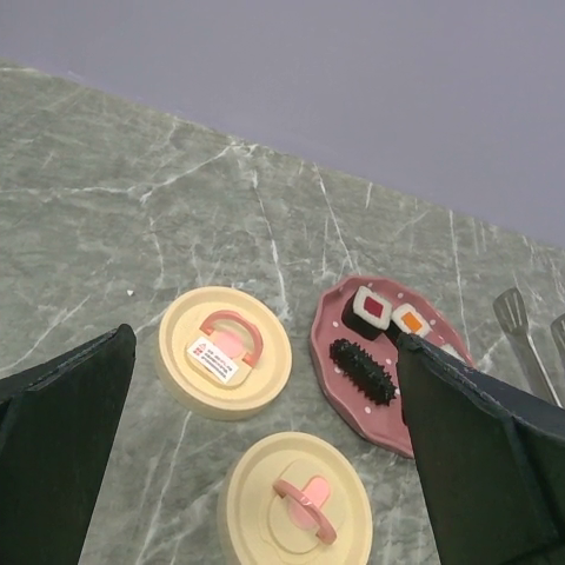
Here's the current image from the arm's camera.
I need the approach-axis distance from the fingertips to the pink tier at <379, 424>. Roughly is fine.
The pink tier at <379, 424> is 9 centimeters ahead.
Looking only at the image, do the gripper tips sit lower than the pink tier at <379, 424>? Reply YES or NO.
NO.
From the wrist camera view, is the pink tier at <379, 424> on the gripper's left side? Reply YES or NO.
NO
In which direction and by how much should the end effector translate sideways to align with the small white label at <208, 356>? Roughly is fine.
It's 5 centimeters left.
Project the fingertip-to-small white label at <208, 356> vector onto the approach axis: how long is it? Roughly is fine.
11 centimeters forward.
